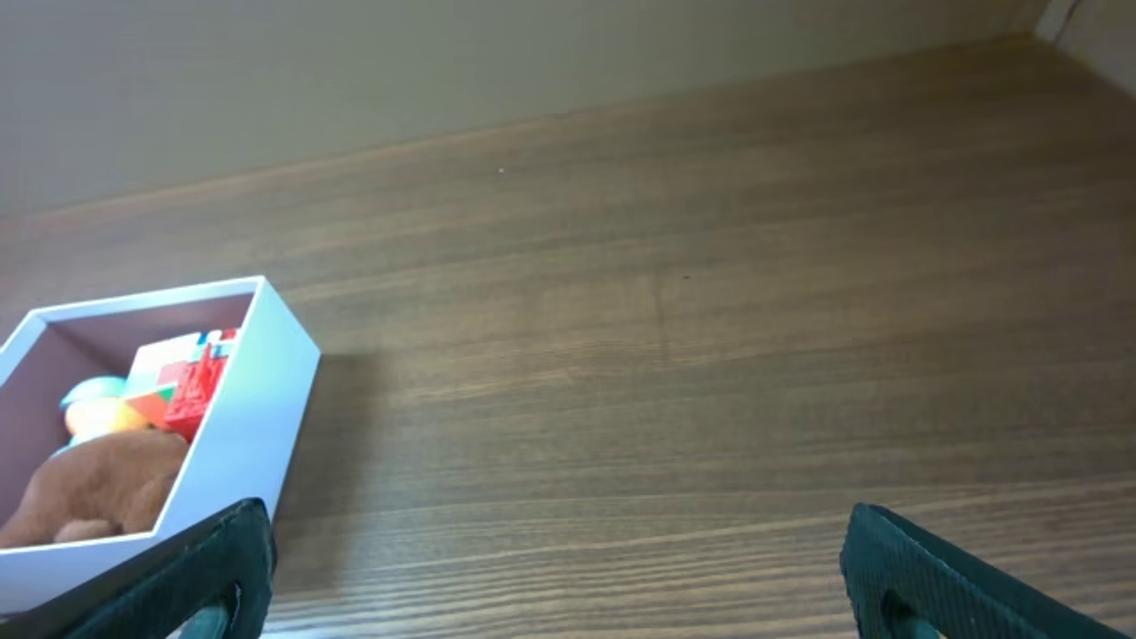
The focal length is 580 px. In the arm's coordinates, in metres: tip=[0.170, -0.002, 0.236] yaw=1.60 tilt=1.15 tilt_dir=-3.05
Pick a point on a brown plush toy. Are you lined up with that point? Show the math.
Brown plush toy: at (96, 494)
Spot straight below the gripper: below the image
Gap right in the image: about -0.312 m
Gap up in the image: about 0.109 m
Image right, in the arm's axes = (cos(yaw), sin(yaw)) = (cos(1.60), sin(1.60)) = (-0.029, 1.000)
Image up, in the arm's axes = (-sin(yaw), cos(yaw)) = (-1.000, -0.029)
Move = gap right * image right + gap up * image up = -0.312 * (-0.029, 1.000) + 0.109 * (-1.000, -0.029) = (-0.100, -0.315) m
Goal = tip + move = (0.170, -0.002) + (-0.100, -0.315) = (0.070, -0.317) m
Distance to move = sqrt((-0.100)^2 + (-0.315)^2) = 0.330 m
Lined up (within 0.02 m)? 0.330 >= 0.02, so no
